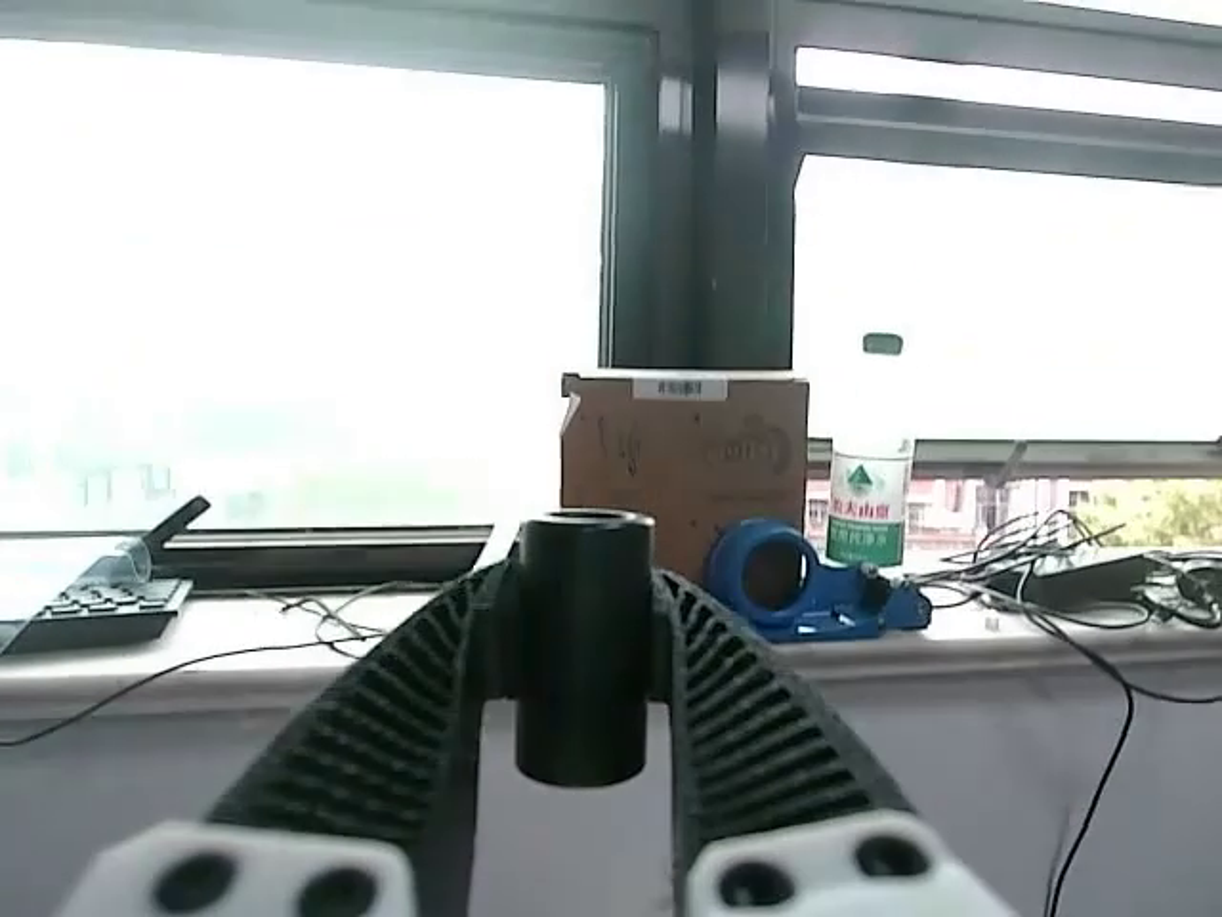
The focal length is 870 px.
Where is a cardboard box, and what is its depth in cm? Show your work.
Position in the image: (697, 449)
Edges: (561, 474), (804, 478)
Apparent span = √((804 - 561)² + (478 - 474)²) = 243 px
Physical span ≈ 18.3 cm
Depth = focal length × physical span / apparent span = 870 × 18.3 / 243 = 65.5 cm
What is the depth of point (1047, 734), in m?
0.65
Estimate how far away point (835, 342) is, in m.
0.93
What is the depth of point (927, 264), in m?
0.94
